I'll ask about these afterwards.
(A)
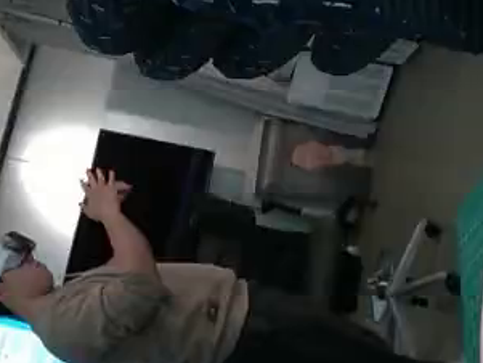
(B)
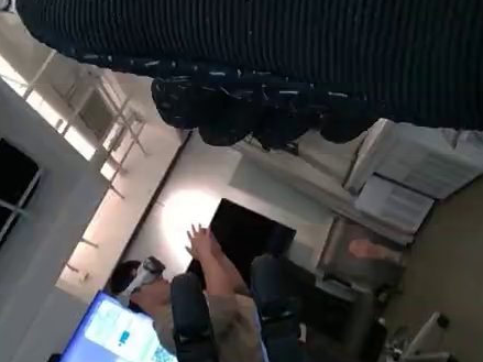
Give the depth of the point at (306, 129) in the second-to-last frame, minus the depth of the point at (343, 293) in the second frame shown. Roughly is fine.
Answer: 1.5 m
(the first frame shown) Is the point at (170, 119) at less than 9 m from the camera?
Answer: Yep
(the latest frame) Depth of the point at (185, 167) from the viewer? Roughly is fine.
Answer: About 4.5 m
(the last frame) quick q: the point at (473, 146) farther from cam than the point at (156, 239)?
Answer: Nope
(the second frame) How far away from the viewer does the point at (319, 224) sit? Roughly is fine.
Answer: About 4.3 m
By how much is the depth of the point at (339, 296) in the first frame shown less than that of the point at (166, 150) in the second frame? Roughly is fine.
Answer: 2.0 m
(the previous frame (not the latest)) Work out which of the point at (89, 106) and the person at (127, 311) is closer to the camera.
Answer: The person at (127, 311)
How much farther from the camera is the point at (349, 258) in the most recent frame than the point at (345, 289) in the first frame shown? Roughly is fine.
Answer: 1.5 m
